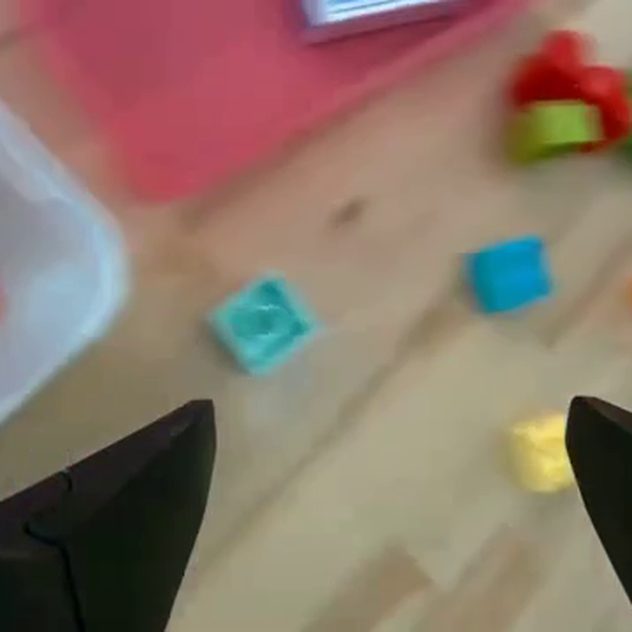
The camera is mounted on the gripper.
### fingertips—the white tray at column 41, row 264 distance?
7 in

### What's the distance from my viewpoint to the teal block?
9 in

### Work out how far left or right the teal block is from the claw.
left: 2 in

